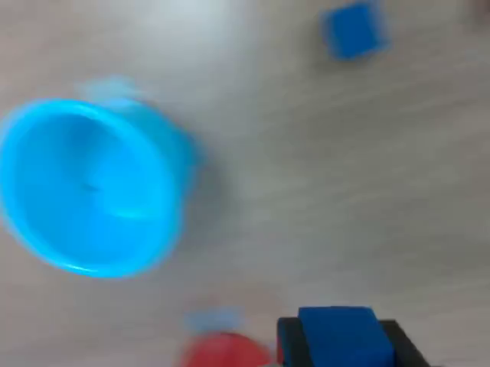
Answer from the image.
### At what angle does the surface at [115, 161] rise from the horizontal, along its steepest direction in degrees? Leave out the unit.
2

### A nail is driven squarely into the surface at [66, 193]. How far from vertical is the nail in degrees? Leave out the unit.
87

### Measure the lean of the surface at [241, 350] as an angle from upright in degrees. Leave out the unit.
4

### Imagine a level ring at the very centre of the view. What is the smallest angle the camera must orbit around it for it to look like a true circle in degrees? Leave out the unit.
21

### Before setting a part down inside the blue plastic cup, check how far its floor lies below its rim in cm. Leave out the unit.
7.4

